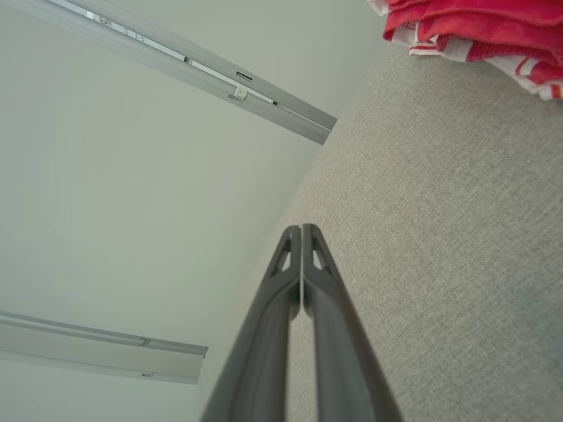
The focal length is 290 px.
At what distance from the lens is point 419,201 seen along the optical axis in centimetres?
19.6

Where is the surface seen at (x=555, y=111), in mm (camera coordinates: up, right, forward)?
(49, 135, 133)

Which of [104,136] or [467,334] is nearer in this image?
[467,334]

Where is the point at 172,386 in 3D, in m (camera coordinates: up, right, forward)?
(-0.642, -0.398, 1.055)

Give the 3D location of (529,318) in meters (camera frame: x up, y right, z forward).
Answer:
(-0.047, 0.109, 0.120)

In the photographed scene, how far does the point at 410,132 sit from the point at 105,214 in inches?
32.08

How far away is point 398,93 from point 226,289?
2.897 feet

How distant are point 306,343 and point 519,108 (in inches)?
9.53

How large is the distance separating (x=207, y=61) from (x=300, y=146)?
28.0 centimetres

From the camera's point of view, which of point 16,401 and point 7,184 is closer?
point 7,184

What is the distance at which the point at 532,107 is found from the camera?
0.144 meters

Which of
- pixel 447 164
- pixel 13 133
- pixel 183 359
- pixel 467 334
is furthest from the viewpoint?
pixel 183 359

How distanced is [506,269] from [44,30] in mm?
795

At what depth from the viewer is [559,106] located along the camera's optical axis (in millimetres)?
132

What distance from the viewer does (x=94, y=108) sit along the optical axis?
63.8 centimetres

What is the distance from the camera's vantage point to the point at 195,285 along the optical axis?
3.195ft

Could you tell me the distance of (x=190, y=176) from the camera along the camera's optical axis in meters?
0.754

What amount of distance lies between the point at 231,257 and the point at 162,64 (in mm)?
559

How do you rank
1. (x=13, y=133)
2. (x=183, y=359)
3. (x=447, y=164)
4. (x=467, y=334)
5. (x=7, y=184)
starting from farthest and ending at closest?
1. (x=183, y=359)
2. (x=7, y=184)
3. (x=13, y=133)
4. (x=447, y=164)
5. (x=467, y=334)

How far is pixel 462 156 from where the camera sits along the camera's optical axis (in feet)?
0.576

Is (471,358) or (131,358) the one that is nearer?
(471,358)

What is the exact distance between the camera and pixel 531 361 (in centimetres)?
11.6

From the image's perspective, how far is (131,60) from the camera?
591mm
